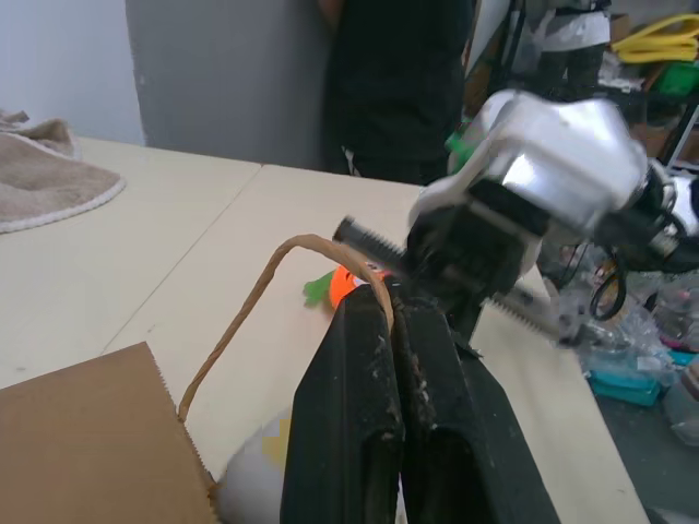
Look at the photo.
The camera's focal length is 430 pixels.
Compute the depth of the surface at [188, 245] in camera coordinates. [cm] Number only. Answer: 46.4
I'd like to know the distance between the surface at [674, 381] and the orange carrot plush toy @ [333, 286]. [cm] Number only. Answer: 117.4
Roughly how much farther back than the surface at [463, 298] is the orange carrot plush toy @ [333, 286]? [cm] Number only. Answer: 21.9
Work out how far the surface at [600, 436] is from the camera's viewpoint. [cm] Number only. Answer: 30.4
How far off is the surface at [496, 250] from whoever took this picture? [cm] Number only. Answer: 15.5
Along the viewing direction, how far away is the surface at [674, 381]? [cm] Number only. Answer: 111.9
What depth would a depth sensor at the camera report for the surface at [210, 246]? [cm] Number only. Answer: 46.5
